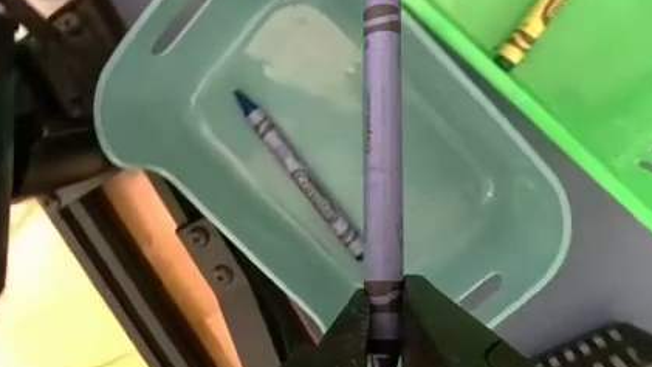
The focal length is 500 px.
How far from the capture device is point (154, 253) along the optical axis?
0.828 feet

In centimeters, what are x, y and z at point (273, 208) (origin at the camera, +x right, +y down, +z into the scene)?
(-2.5, 1.2, 23.4)

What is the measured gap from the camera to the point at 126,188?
246 mm

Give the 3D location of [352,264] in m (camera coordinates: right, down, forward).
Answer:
(0.012, 0.038, 0.237)

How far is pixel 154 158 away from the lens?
20.2cm

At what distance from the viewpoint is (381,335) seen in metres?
0.09

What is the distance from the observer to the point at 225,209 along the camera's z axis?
0.21 metres

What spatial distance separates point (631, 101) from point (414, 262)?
0.11 metres

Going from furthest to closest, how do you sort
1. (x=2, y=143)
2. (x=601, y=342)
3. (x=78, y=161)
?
(x=601, y=342)
(x=78, y=161)
(x=2, y=143)

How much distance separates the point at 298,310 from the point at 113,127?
11.1cm

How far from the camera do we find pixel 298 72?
22.3cm

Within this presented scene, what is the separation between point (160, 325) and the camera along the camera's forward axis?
24.8cm

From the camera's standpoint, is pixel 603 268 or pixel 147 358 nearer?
pixel 603 268

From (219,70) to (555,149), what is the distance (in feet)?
0.49

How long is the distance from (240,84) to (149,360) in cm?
14.8

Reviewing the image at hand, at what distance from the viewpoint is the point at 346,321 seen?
0.08 m
